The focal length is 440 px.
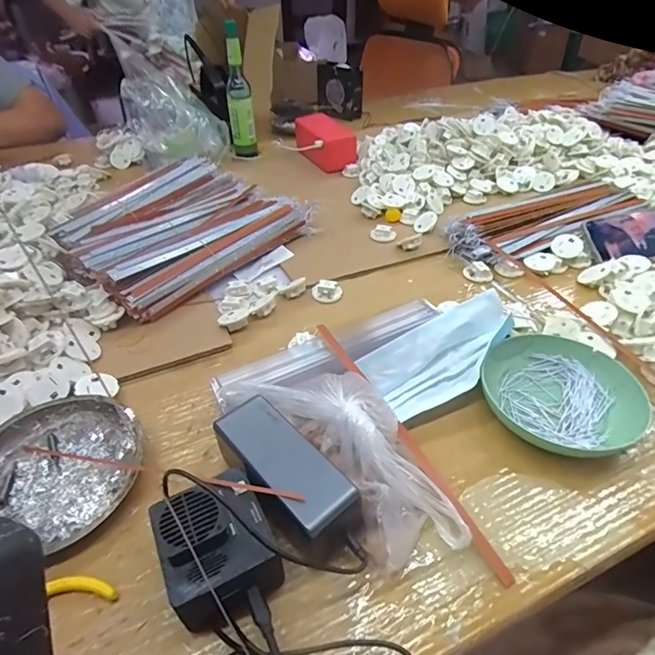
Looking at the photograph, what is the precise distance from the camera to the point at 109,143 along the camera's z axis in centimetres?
90.3

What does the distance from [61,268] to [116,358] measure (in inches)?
6.27

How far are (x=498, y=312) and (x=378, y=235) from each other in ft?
0.852

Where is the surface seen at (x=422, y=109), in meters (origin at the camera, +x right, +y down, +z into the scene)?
(0.247, -0.570, 1.157)

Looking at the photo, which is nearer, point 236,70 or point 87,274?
point 87,274

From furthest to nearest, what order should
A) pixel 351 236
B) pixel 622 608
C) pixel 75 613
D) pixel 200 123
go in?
pixel 200 123, pixel 351 236, pixel 622 608, pixel 75 613

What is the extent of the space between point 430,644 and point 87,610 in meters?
0.233

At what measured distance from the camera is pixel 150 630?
0.973 ft

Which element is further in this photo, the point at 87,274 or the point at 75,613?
the point at 87,274

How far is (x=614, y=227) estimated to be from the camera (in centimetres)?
62.2

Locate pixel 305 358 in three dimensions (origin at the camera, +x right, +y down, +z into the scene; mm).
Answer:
(-23, 32, 459)

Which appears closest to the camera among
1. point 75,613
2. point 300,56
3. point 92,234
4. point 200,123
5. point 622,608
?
point 75,613

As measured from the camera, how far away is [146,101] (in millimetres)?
774

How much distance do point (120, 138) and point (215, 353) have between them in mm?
651

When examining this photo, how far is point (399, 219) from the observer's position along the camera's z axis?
710mm

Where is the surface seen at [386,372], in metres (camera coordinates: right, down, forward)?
(0.059, 0.045, 0.439)

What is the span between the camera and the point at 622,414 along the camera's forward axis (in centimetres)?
41.8

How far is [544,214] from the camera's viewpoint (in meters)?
0.658

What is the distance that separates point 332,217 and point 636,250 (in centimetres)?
43.8

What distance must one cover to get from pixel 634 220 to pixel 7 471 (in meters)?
0.806

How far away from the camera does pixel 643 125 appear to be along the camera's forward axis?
86.3 cm

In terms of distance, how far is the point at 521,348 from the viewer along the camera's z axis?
478mm

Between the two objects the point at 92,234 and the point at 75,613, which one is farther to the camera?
the point at 92,234
